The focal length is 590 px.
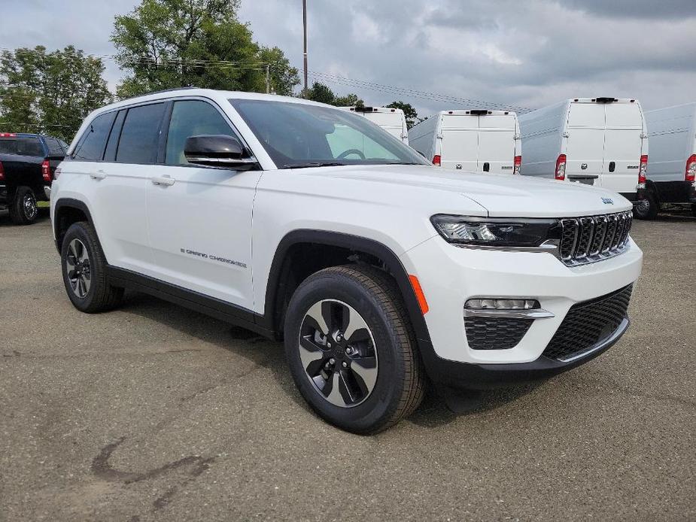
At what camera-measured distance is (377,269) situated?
9.14 ft

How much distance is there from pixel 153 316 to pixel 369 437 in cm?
273

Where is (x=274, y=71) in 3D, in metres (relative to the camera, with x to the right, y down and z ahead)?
(-6.44, -16.52, 51.16)

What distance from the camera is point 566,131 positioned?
12.2 metres

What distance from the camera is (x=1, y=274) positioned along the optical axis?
6848mm

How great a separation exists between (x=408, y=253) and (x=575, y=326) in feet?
2.71

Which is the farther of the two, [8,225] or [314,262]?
[8,225]

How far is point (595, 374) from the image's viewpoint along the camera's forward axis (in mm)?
3627

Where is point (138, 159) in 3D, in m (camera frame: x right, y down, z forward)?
(-1.51, -0.73, 4.20)

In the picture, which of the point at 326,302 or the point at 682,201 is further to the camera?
the point at 682,201

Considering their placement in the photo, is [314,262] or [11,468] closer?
[11,468]

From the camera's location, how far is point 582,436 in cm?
285

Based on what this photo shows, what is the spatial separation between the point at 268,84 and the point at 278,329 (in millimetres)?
38165

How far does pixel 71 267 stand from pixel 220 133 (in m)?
2.30

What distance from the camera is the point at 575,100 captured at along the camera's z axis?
12133 mm

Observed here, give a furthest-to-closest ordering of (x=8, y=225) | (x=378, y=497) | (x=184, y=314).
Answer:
(x=8, y=225) → (x=184, y=314) → (x=378, y=497)

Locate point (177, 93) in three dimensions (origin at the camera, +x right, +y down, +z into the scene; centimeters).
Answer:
(-116, -114, 400)

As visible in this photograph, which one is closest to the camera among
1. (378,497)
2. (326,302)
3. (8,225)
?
(378,497)

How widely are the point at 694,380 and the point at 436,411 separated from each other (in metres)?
1.71

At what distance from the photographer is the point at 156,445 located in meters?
2.72

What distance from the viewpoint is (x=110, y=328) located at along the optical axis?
14.9ft

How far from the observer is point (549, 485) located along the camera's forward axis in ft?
7.97

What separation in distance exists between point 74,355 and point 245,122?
77.2 inches
